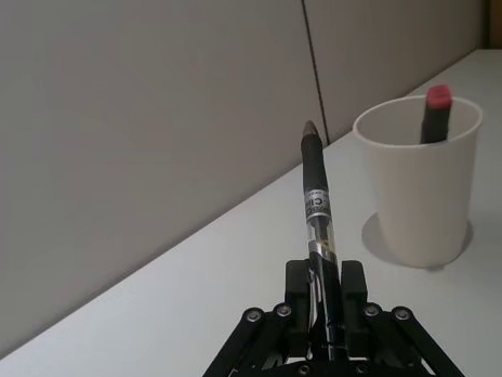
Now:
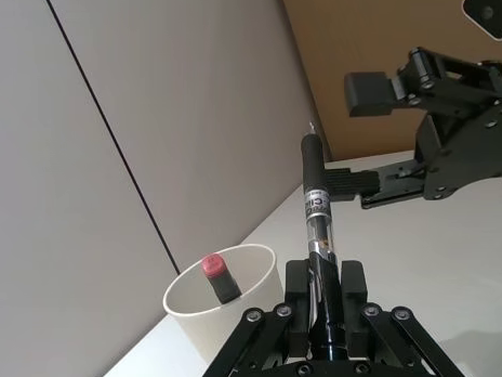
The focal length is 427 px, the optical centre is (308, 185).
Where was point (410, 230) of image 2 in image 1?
out of view
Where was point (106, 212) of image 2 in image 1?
[274, 43]
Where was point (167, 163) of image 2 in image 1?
[335, 5]
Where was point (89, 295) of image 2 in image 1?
[248, 120]
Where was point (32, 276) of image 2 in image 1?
[207, 88]
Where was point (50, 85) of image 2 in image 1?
out of view
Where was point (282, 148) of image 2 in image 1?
[443, 21]
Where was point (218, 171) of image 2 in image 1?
[378, 29]
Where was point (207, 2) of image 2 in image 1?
out of view
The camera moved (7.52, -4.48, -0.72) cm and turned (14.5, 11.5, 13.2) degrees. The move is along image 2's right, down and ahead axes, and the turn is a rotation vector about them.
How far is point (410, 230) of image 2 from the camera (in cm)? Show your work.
Match in image 1: out of view, so can't triangulate
Estimated depth ≈ 52.4 cm
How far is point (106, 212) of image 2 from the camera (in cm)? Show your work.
Match in image 1: (274, 43)
Lens distortion: small
Corrected for the turn = (274, 43) rotated by (-14.5, -11.5, -13.2) degrees = (170, 173)
Disparity in x = 170 - 106 = 64 px
Pixels from centre = 170 - 308 = -138 px
Depth = (focal length · move right - pixels from centre · move ahead) / disparity = (427 · 7.52 - (-138) · (-0.72)) / 64 = (3211.04 - 99.36) / 64 = 3111.68 / 64 = 48.6 cm
